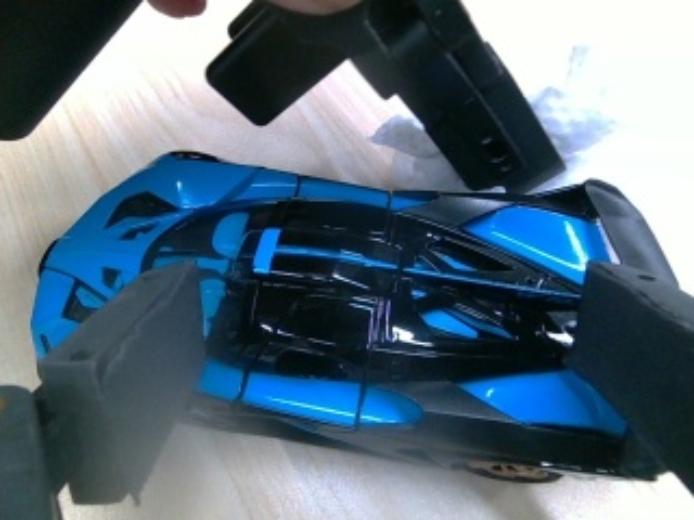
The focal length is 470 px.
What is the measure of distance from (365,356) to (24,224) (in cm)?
12.1

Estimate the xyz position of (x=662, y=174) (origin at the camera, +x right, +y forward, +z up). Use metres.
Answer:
(0.110, 0.163, 0.030)

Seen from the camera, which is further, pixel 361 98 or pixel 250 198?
pixel 361 98

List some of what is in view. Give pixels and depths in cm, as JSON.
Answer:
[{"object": "wipe", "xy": [562, 111], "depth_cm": 12.3}]

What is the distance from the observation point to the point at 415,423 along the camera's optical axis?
0.093 meters

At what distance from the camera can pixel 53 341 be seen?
0.318ft

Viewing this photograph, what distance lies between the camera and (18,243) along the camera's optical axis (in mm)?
143

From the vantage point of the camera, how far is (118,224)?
0.396 feet

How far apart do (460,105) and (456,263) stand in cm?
3.6

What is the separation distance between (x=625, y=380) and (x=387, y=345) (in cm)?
4.2

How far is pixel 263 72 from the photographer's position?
10.3cm

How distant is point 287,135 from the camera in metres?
0.170

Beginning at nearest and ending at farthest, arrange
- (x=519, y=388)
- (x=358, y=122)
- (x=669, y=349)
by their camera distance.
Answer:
(x=669, y=349), (x=519, y=388), (x=358, y=122)

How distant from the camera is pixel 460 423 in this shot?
0.300 ft

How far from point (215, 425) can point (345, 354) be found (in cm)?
3.7

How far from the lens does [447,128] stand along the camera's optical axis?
115 millimetres

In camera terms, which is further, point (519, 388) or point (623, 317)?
point (519, 388)

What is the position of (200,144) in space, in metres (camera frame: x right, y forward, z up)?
(-0.052, 0.167, 0.041)
